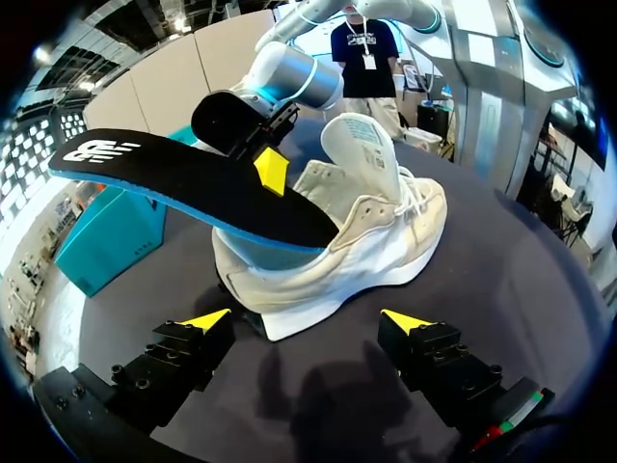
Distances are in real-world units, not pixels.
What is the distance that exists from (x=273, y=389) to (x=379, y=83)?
1643mm

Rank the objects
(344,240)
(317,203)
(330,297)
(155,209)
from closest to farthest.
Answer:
(344,240), (330,297), (317,203), (155,209)

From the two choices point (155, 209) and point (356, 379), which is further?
point (155, 209)

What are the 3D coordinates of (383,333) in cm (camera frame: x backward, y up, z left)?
(-10.2, -5.6, -4.4)

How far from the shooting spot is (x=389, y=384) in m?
0.135

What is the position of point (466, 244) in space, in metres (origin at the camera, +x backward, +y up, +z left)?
(-0.219, -0.011, -0.220)

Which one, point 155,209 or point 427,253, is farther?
point 155,209

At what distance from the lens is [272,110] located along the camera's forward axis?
0.270 meters

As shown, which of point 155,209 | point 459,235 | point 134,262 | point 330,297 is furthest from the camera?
point 155,209

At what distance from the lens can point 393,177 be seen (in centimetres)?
14.5

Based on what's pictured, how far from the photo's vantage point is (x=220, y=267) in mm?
144

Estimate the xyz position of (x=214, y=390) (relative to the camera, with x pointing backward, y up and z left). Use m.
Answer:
(-0.149, -0.159, 0.095)

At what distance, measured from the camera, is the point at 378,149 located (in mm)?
143

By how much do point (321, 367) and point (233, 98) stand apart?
0.943 ft

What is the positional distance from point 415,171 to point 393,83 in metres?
1.306

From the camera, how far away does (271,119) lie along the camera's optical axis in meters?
0.198

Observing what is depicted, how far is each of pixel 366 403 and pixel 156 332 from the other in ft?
0.553

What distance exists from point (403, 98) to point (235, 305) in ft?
10.163

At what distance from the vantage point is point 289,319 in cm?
17.5

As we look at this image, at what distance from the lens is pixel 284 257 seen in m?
0.144

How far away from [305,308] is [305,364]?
0.057 metres

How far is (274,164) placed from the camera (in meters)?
0.159

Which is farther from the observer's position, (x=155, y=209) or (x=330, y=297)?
(x=155, y=209)
